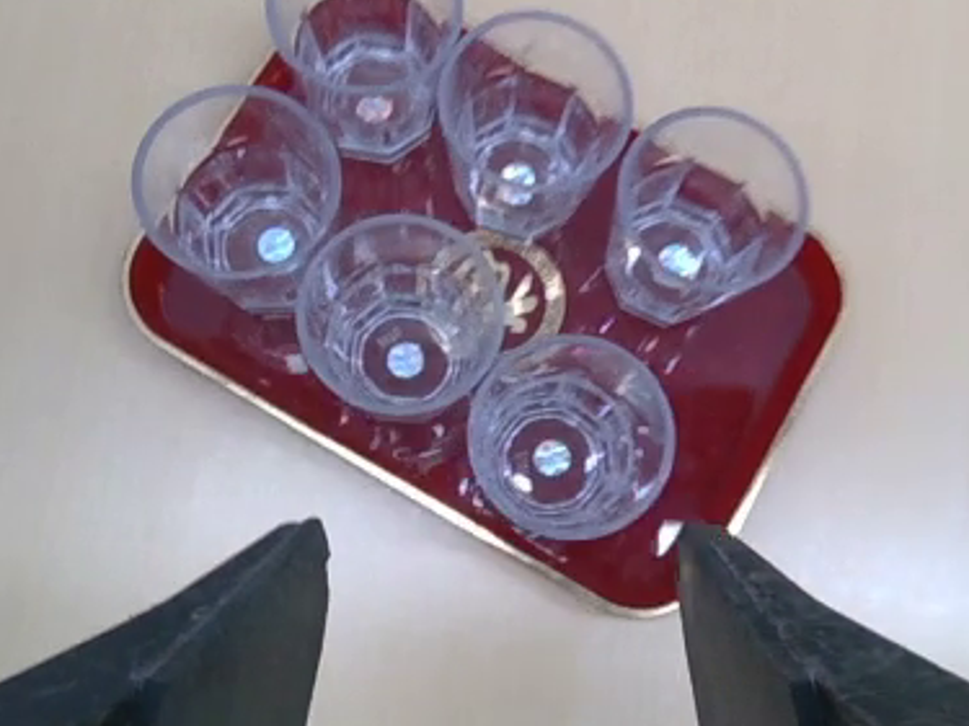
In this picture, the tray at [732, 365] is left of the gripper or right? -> Right, that's it.
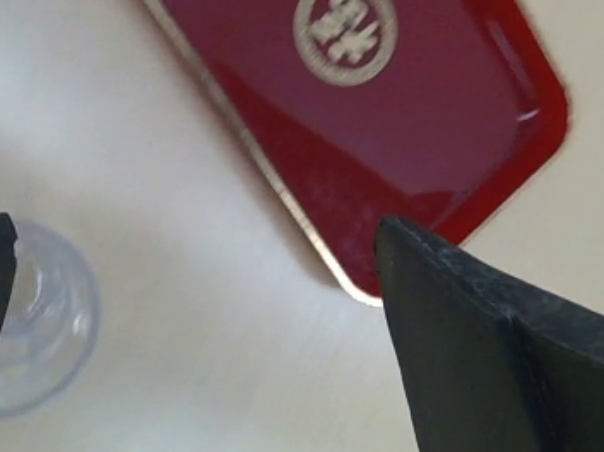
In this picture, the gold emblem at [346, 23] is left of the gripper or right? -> Right, that's it.
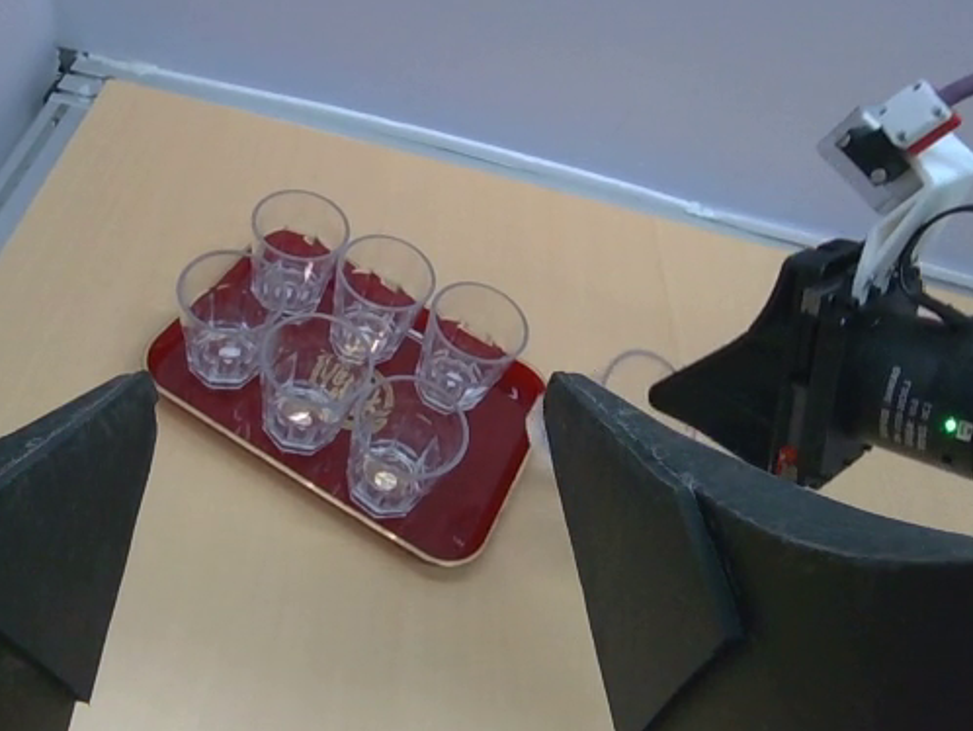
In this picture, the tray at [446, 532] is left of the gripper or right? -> Right, that's it.
